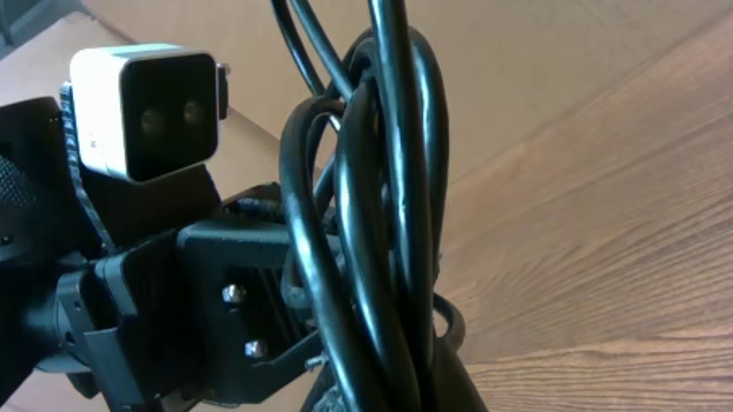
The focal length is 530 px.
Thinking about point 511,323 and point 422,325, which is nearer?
point 422,325

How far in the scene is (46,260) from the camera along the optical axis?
9.37 inches

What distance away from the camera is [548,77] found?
2.321 feet

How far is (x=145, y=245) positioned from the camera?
0.573 feet

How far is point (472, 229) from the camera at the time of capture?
811 mm

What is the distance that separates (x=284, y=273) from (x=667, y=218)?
1.378 feet

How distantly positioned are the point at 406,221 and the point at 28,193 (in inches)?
8.06

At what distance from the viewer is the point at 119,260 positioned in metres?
0.169

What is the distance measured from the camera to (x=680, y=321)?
400mm

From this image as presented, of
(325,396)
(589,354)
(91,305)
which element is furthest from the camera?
(589,354)

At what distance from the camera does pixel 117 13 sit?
3.290 feet

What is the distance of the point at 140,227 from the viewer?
200mm

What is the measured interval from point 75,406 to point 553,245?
79.3cm

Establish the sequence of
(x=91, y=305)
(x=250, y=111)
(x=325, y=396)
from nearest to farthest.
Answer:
1. (x=325, y=396)
2. (x=91, y=305)
3. (x=250, y=111)

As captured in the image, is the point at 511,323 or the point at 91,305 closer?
the point at 91,305

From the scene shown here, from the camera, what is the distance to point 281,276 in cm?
18.5

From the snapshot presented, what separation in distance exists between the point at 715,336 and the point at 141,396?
379 mm

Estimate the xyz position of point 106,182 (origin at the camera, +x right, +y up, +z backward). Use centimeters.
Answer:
(-9.1, 0.9, -19.3)

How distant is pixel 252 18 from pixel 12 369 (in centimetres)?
72.4

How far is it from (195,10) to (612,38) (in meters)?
0.671

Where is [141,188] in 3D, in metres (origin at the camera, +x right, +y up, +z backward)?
(-0.082, 0.007, -0.201)

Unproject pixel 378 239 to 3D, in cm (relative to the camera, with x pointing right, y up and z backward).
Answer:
(0.2, -0.5, -7.6)

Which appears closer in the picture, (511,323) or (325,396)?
(325,396)
